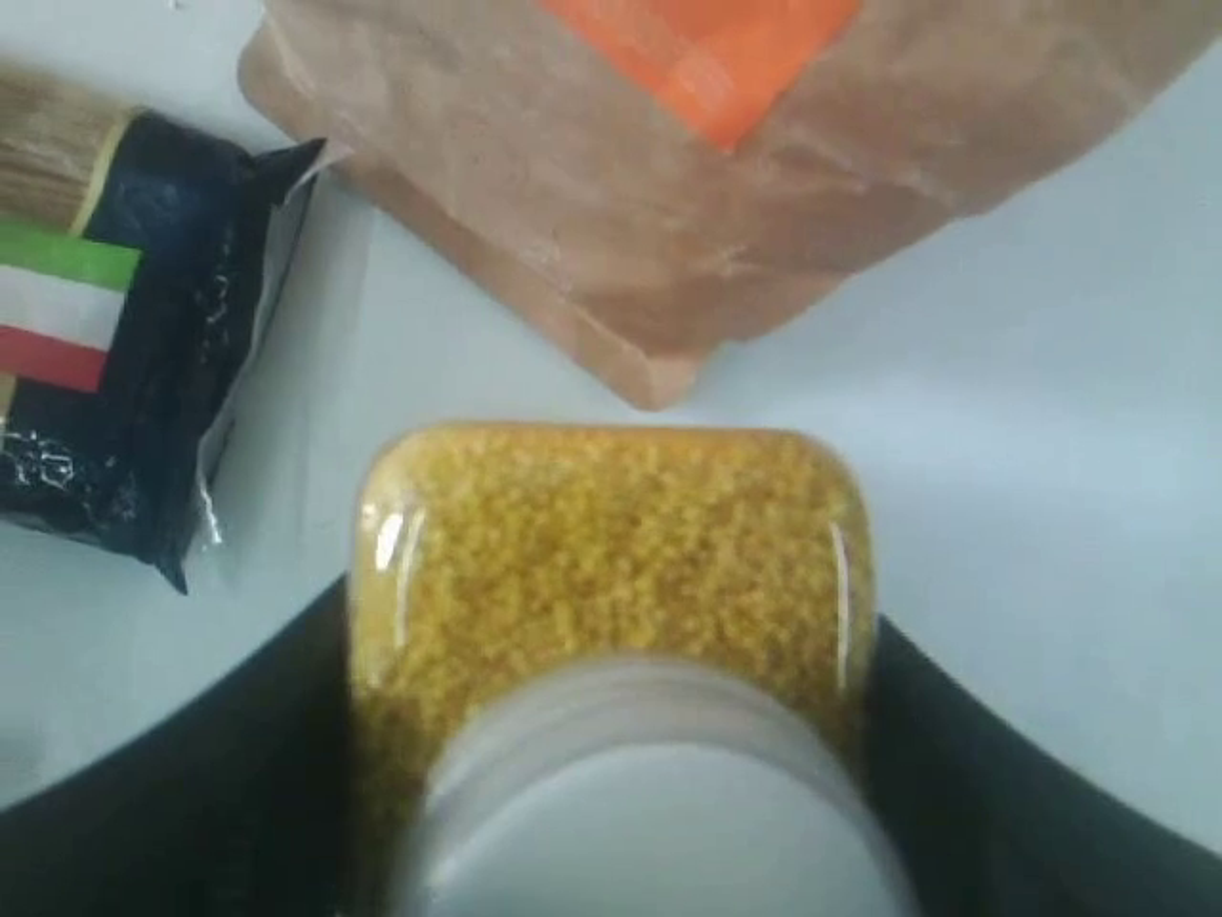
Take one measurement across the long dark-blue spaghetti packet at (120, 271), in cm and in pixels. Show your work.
Real size ≈ 10.2 cm
Edge pixels: (55, 534), (159, 115)
Size in the image = √((159 − 55)² + (534 − 115)²) = 432 px
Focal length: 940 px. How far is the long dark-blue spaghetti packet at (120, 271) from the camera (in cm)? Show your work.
Distance from the camera = focal length × real size / size in the image = 940 × 10.2 / 432 = 22.2 cm
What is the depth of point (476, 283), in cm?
24.1
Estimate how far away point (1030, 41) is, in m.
0.100
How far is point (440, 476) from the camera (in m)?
0.089
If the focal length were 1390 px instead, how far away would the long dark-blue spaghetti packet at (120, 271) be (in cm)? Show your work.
Distance from the camera = focal length × real size / size in the image = 1390 × 10.2 / 432 = 32.8 cm
